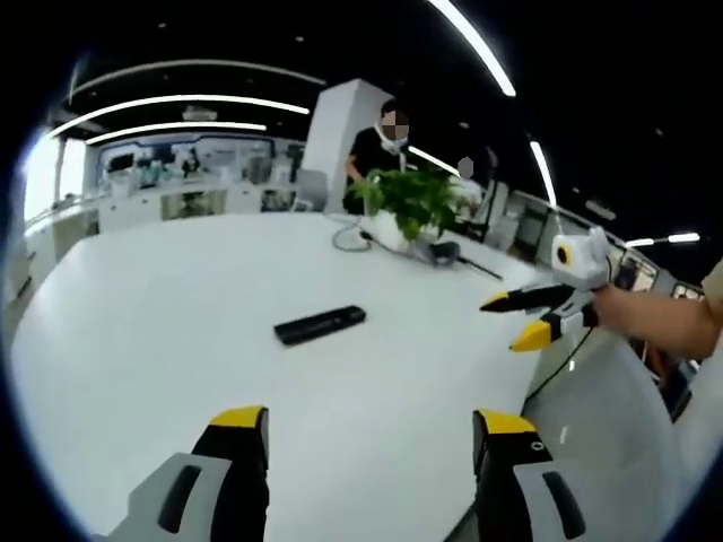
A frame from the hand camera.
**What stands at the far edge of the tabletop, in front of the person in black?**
A leafy potted plant

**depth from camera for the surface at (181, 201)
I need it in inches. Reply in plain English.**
I'd say 79.4 inches.

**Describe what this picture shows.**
A wide-angle view from a gripper with yellow-tipped fingers shows a white table with a black elongated object and a potted plant on it, a person in black behind it, and someone's arm with a second gripper on the right.

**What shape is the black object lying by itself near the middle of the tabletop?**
A long, thin rectangular bar

